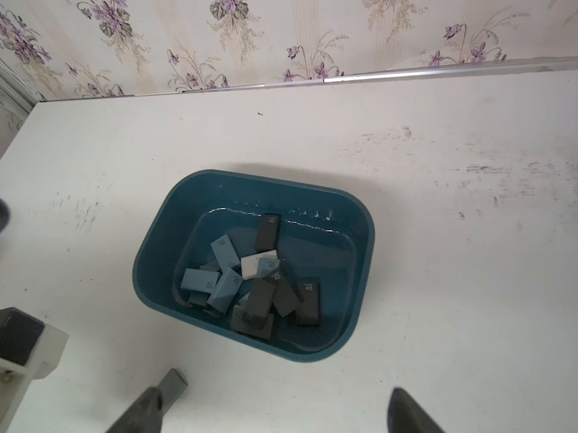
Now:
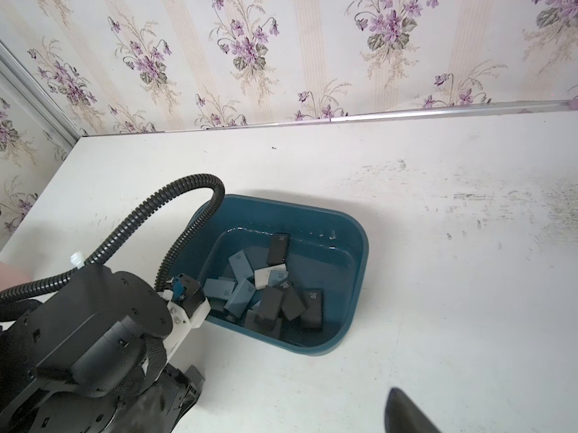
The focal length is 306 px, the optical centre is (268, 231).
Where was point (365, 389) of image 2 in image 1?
[370, 394]
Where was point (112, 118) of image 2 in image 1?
[72, 79]
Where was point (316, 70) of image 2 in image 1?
[308, 19]
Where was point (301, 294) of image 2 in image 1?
[296, 286]
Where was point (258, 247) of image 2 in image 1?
[245, 231]
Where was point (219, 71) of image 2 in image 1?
[193, 21]
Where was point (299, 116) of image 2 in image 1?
[288, 75]
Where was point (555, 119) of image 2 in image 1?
out of view
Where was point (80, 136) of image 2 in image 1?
[37, 101]
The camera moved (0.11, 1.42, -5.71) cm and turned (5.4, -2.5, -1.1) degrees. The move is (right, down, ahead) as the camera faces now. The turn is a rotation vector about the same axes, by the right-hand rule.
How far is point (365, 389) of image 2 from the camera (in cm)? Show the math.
Same point in image 1: (370, 394)
Lens distortion: small, but non-square pixels can throw off triangulation
Depth ~ 32.9 cm
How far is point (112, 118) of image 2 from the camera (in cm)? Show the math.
Same point in image 1: (72, 79)
Lens distortion: small, but non-square pixels can throw off triangulation
Depth ~ 73.0 cm
